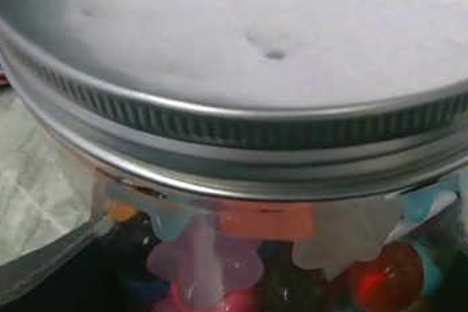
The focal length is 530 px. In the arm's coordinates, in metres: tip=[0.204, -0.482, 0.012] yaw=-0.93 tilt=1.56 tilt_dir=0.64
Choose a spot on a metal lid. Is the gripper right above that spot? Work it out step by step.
Metal lid: pixel (256, 19)
Going straight down, the gripper lands at: (288, 226)
Error right in the picture: about -0.003 m
Error up in the picture: about -0.033 m, ignoring height (the point only appears above the landing spot because of the viewpoint)
Picture right, in the arm's axes = (cos(yaw), sin(yaw)) = (cos(-0.93), sin(-0.93)) = (0.598, -0.802)
Picture up, in the arm's axes = (-sin(yaw), cos(yaw)) = (0.802, 0.598)
Move = error right * picture right + error up * picture up = -0.003 * (0.598, -0.802) + (-0.033) * (0.802, 0.598) = (-0.028, -0.017) m
Target = tip + move = (0.204, -0.482) + (-0.028, -0.017) = (0.176, -0.499) m
Distance to move = sqrt((-0.028)^2 + (-0.017)^2) = 0.033 m
Lined up (within 0.02 m)? 0.033 >= 0.02, so no
